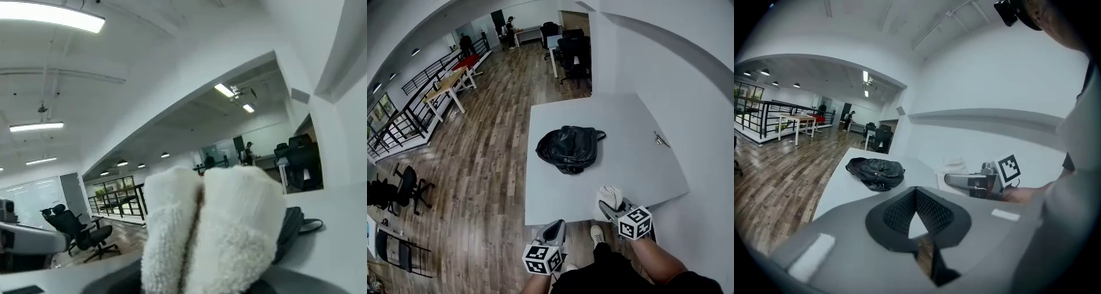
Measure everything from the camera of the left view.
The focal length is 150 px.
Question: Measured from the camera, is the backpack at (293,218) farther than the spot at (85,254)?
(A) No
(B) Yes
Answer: A

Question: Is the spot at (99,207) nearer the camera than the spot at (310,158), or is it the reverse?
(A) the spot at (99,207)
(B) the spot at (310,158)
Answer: B

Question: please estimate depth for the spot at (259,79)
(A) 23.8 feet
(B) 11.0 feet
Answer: B

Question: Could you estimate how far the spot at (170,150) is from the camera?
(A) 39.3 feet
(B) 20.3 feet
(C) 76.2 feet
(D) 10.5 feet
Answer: B

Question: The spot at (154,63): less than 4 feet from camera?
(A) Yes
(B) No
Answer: B

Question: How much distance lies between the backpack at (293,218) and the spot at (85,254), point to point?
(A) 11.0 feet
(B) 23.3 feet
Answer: A

